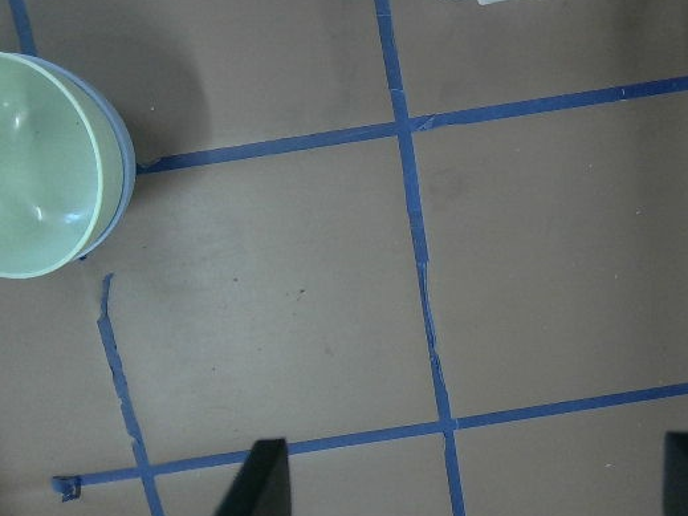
Query: Determine the lateral and vertical displacement of the end effector required to align it with the green bowl near <60, 150> in the tool frame.
Result: left 0.270m, then up 0.081m
Query: I want to know how far the green bowl near <60, 150> is from the camera.
Result: 0.431m
